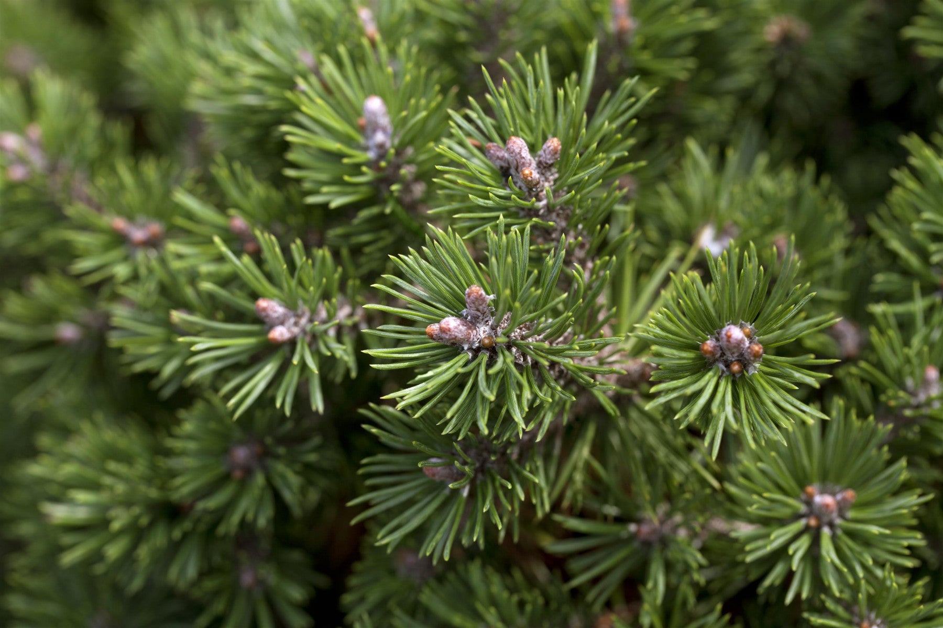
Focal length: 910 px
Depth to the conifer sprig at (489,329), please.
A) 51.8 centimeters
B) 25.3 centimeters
B) 25.3 centimeters
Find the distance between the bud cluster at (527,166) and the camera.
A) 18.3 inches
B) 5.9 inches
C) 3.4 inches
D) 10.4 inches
D) 10.4 inches
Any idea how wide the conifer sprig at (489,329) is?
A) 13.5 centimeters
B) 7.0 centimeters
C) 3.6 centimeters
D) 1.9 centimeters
B) 7.0 centimeters
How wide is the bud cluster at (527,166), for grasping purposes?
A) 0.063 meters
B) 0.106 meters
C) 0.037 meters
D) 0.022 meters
D) 0.022 meters
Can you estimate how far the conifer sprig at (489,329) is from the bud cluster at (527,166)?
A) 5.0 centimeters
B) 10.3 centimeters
A) 5.0 centimeters
